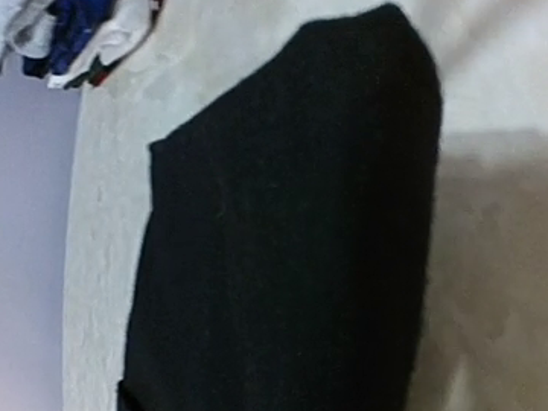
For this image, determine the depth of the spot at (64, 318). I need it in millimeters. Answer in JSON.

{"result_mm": 544}

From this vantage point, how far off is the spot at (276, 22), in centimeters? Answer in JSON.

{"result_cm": 23.9}

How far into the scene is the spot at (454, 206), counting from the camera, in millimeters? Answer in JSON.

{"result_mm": 142}

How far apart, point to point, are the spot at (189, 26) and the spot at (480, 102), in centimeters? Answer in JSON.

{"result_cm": 24.2}

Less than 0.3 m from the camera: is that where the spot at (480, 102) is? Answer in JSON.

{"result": true}

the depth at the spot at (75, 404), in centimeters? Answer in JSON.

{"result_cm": 48.2}

